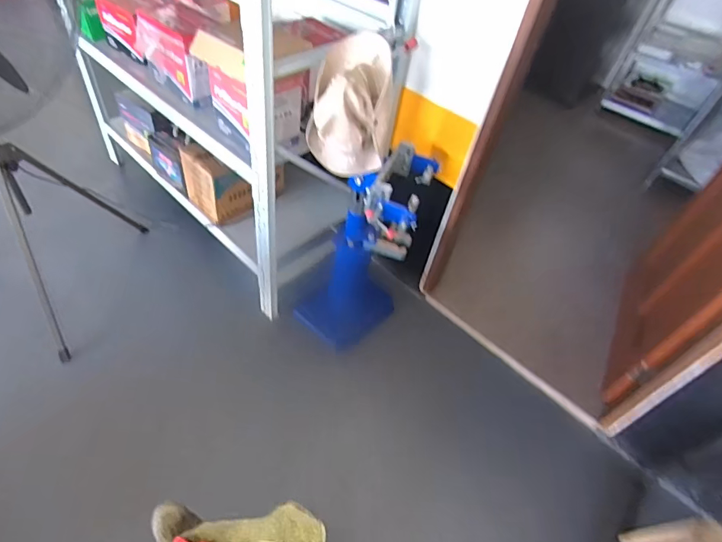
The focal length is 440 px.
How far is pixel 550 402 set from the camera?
173.5 cm

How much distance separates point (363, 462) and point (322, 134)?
4.092 ft

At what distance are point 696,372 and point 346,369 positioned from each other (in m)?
1.145

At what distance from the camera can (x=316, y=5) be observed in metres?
1.706

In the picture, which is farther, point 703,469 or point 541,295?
point 541,295

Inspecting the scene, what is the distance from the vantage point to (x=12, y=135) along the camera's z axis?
142.2 cm

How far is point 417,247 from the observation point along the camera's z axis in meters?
1.935

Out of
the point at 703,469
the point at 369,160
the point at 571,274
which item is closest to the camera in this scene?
the point at 369,160

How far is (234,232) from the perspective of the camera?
6.506 ft

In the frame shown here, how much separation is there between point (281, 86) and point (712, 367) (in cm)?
151.4

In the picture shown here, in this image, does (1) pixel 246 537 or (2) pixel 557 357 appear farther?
(2) pixel 557 357

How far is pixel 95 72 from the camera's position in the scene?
6.709ft

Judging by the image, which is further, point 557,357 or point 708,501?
point 557,357

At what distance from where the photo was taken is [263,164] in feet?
4.305

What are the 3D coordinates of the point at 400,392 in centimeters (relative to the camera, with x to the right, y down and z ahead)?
(15.4, 49.7, 182.1)

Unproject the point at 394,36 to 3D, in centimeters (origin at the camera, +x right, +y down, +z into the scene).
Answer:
(10.6, -76.9, 145.5)

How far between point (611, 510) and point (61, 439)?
1998 millimetres

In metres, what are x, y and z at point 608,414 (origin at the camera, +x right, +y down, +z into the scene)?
(0.906, 0.531, 1.717)

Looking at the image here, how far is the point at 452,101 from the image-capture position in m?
1.515

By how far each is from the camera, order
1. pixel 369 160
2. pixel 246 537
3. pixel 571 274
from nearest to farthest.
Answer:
pixel 246 537
pixel 369 160
pixel 571 274

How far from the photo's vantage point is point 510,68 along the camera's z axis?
4.326 ft

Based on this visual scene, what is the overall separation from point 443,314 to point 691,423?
0.862 meters

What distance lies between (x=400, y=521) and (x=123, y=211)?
183.2 centimetres
